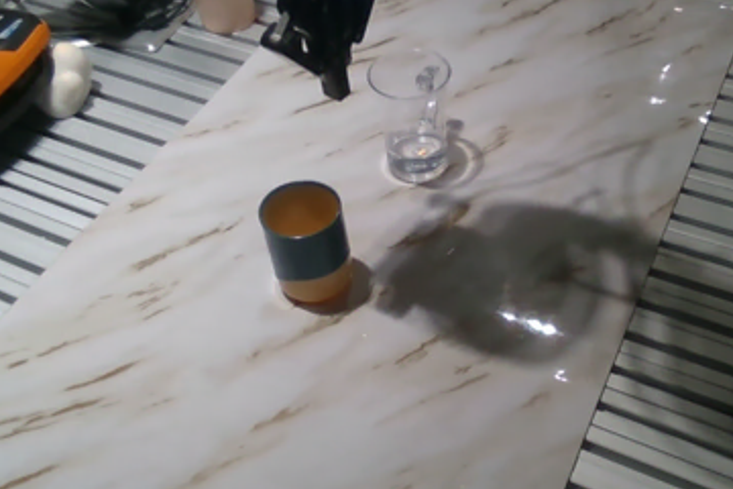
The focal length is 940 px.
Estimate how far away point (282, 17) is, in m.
0.743
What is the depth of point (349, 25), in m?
0.789
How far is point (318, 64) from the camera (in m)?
0.784
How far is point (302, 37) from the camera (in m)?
0.790
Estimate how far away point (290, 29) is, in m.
0.749
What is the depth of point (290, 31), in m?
0.750
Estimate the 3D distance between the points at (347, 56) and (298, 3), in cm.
8.6
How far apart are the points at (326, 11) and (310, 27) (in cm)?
1.9
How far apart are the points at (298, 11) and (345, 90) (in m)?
0.112
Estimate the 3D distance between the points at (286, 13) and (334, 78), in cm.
8.5
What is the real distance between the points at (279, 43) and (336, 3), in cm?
6.8
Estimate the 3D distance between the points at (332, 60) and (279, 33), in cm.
6.6
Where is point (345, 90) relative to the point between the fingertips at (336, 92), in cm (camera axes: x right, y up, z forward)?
0.8, 0.1, -0.3
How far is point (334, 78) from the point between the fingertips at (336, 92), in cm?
2.9
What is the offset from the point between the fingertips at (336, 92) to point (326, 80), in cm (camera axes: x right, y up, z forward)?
-0.5, 0.4, -3.1
